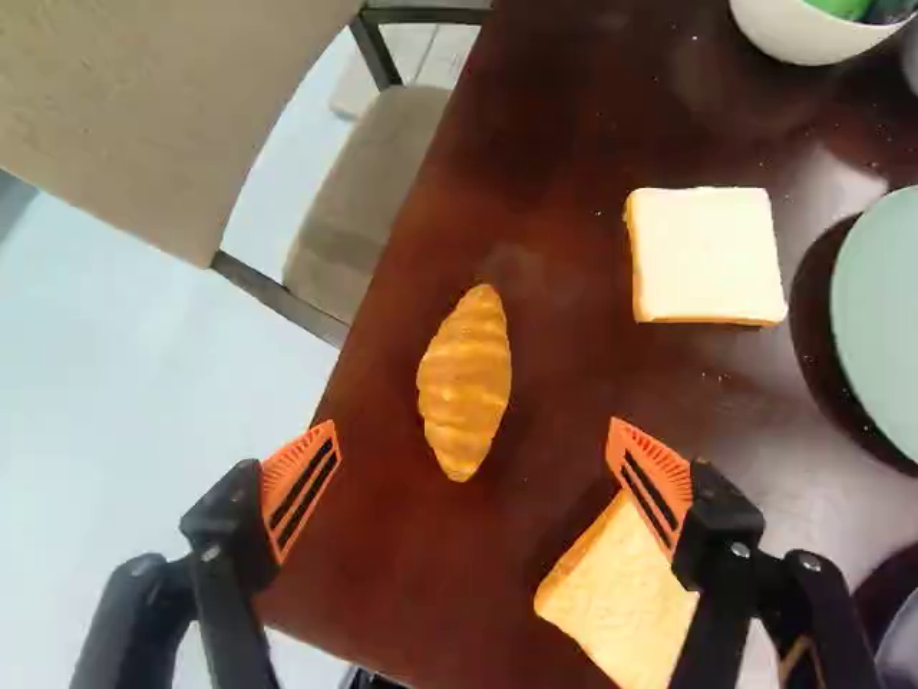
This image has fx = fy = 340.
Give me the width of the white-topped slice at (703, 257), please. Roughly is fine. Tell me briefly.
Approximately 116 mm.
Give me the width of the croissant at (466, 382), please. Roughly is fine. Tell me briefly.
Approximately 67 mm.
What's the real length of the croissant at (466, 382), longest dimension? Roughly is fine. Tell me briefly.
around 135 mm
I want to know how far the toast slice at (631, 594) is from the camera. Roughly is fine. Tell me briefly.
Its depth is about 232 mm.
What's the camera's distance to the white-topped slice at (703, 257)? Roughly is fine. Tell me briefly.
The camera is 269 mm from the white-topped slice at (703, 257).
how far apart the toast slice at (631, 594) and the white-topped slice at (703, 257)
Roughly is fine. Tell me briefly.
Around 256 mm.
